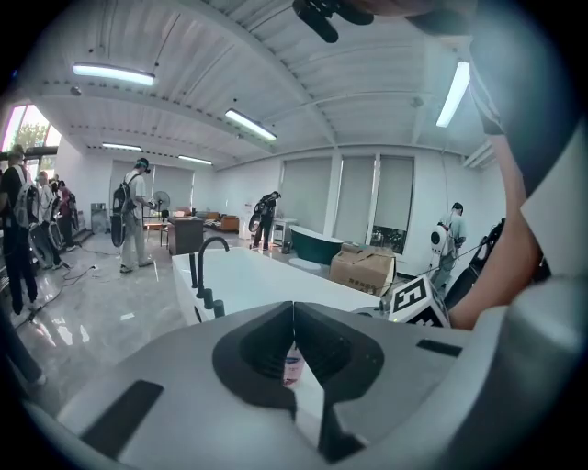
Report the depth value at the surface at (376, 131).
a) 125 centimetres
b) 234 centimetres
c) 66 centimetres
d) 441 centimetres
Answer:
b)
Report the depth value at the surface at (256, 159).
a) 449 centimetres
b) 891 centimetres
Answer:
a)
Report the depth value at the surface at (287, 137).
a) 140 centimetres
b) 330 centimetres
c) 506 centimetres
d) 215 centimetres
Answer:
b)
